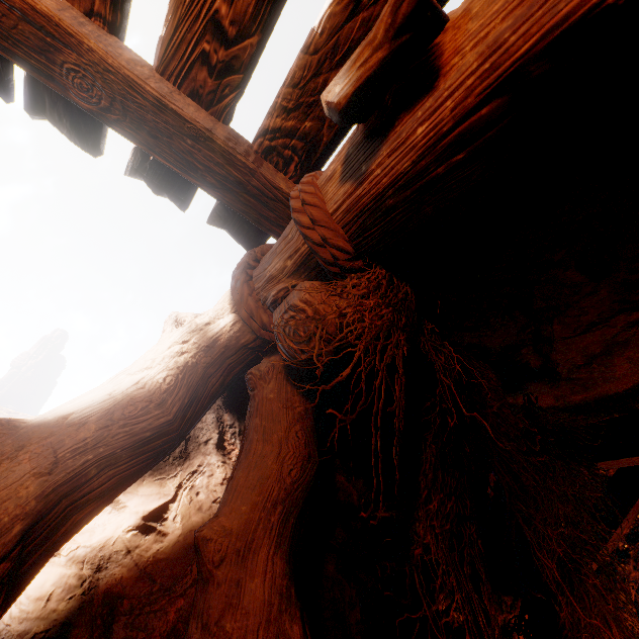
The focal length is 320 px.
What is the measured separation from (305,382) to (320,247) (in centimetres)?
70

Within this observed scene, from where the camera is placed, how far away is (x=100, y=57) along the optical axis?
3.95 feet

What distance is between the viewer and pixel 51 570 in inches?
46.1

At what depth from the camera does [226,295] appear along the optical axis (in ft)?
5.77

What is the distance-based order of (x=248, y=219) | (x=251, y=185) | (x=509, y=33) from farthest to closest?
(x=248, y=219)
(x=251, y=185)
(x=509, y=33)

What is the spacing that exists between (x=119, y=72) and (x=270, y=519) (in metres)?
1.77

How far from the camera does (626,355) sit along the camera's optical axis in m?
1.87

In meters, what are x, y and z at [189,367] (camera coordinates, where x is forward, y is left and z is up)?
(1.39, 0.56, -0.21)

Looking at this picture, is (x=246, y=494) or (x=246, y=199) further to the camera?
(x=246, y=199)

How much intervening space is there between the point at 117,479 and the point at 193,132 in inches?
54.2

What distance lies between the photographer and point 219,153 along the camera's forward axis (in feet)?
4.64

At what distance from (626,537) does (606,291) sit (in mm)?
2538

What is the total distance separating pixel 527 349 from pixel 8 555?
2348mm

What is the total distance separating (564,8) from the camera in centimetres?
63

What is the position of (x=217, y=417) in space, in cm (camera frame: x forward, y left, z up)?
(185, 58, -56)

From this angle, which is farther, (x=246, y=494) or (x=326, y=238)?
(x=246, y=494)

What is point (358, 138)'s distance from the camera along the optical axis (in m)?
1.08

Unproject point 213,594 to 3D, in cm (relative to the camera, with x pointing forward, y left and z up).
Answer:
(103, 34, -87)

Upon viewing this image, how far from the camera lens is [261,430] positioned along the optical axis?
55.2 inches

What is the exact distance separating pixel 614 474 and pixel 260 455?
9.42ft

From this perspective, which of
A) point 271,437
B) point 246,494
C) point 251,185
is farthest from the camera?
point 251,185

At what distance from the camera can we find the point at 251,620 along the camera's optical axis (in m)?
0.98

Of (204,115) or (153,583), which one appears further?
(204,115)
